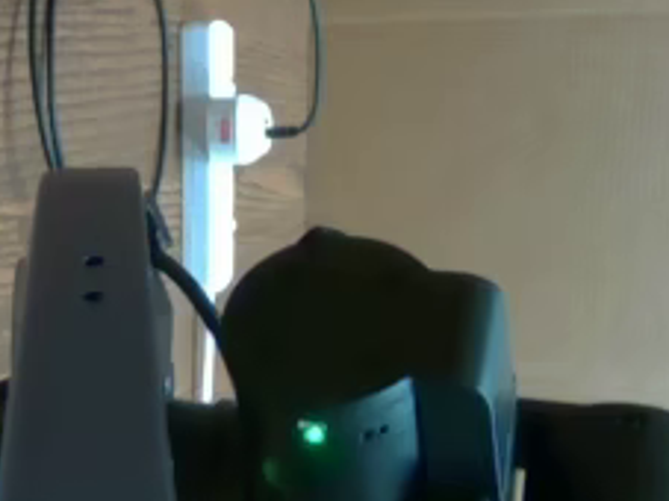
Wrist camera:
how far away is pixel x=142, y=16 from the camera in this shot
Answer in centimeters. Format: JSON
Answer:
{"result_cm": 64.0}
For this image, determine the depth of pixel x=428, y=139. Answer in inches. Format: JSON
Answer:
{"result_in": 42.9}
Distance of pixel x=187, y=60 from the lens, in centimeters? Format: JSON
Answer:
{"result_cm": 71.1}
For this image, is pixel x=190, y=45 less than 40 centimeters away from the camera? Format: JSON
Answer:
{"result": false}
